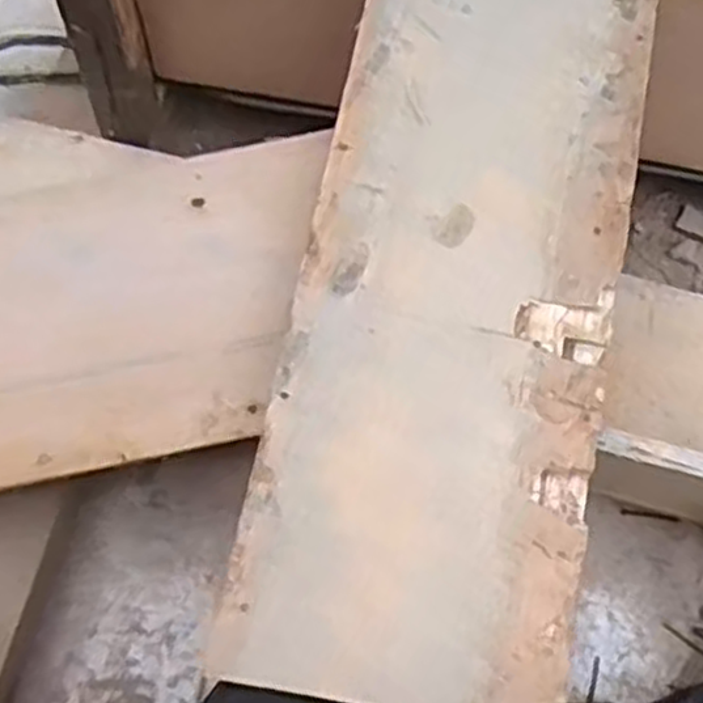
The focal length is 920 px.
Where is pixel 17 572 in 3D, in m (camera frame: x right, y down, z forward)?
(-0.242, 0.160, 0.699)

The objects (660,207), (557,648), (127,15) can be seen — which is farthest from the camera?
(660,207)

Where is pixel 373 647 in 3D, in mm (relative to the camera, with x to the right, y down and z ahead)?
(13, 165, 524)

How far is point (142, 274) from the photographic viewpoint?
0.650 metres

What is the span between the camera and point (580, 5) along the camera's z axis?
62.2 centimetres

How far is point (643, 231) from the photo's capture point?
2.922ft

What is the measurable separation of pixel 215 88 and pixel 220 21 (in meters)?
0.073

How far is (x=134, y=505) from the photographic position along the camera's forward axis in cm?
78.3

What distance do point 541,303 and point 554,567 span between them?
0.160 meters

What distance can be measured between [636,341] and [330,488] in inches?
13.73

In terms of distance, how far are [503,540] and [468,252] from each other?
178 mm

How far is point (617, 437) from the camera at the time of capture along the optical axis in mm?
623

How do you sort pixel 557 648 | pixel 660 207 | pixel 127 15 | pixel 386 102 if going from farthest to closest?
1. pixel 660 207
2. pixel 127 15
3. pixel 386 102
4. pixel 557 648

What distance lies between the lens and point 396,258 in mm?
580

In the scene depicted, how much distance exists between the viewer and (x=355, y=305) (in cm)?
57.1

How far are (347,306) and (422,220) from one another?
75mm

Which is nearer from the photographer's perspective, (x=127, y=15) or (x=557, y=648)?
(x=557, y=648)

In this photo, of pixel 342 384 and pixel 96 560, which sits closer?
pixel 342 384

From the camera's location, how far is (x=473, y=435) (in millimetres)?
550

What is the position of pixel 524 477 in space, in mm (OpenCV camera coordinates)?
(103, 75, 547)

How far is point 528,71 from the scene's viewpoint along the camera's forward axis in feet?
2.007

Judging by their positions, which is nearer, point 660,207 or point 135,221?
point 135,221

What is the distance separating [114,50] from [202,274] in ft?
0.796
